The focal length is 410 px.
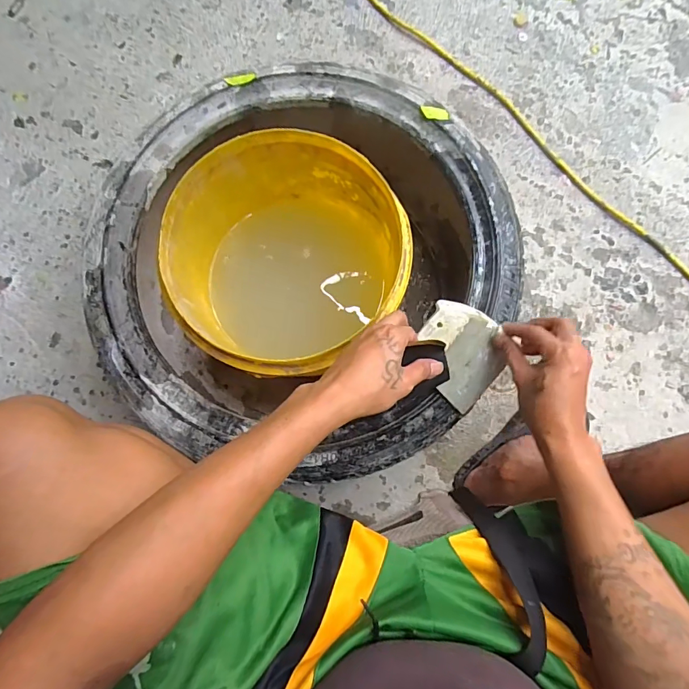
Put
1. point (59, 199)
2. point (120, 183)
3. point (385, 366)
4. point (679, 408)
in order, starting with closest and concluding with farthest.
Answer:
point (385, 366) → point (120, 183) → point (679, 408) → point (59, 199)

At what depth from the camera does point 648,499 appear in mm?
430

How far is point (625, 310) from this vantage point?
0.769m

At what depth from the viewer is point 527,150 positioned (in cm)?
82.8

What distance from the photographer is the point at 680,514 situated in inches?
14.40

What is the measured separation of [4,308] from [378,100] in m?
0.795

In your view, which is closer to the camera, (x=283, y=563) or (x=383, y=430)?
(x=283, y=563)

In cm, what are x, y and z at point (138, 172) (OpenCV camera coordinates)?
(-28.3, -23.6, 57.1)

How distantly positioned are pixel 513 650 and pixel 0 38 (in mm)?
1357

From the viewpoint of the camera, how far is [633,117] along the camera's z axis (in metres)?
0.841

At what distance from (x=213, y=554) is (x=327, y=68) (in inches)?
24.31

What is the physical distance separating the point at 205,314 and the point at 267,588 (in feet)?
1.187

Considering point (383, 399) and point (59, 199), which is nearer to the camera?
point (383, 399)

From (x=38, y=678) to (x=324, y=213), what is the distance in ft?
1.944

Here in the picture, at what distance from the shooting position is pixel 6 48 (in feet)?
2.872

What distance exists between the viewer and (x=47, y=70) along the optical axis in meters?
0.879

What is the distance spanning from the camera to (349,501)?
721mm

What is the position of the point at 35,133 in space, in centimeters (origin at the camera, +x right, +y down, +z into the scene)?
(-63.7, -43.6, 85.5)

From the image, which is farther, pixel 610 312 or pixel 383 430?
pixel 610 312

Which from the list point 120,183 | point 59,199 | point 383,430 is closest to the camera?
point 383,430

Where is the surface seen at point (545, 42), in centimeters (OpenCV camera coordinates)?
(42.3, -63.6, 87.4)

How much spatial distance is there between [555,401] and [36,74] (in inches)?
45.87

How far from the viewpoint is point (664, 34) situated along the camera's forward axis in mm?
876
